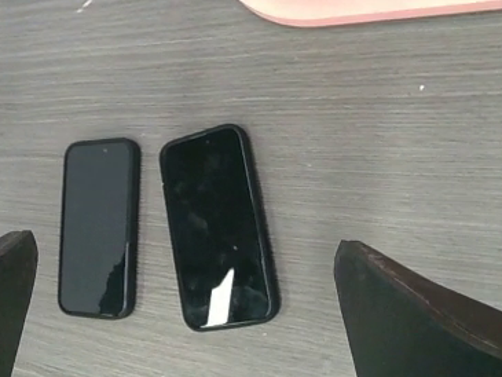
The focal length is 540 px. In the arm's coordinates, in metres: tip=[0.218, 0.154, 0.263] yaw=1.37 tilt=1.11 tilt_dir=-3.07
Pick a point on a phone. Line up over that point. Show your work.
Phone: at (224, 268)
Spot straight below the gripper: (360, 268)
Offset right in the image ≈ -0.095 m
Offset up in the image ≈ 0.000 m
Image right, in the arm's axes = (cos(yaw), sin(yaw)) = (cos(1.37), sin(1.37)) = (0.199, 0.980)
Image up, in the arm's axes = (-sin(yaw), cos(yaw)) = (-0.980, 0.199)
Move = offset right × image right + offset up × image up = -0.095 × (0.199, 0.980) + 0.000 × (-0.980, 0.199) = (-0.019, -0.093) m
Target = tip + move = (0.218, 0.154) + (-0.019, -0.093) = (0.199, 0.061) m
Distance to move = √((-0.019)² + (-0.093)²) = 0.095 m
Already lined up (within 0.02 m)? 0.095 ≥ 0.02, so no
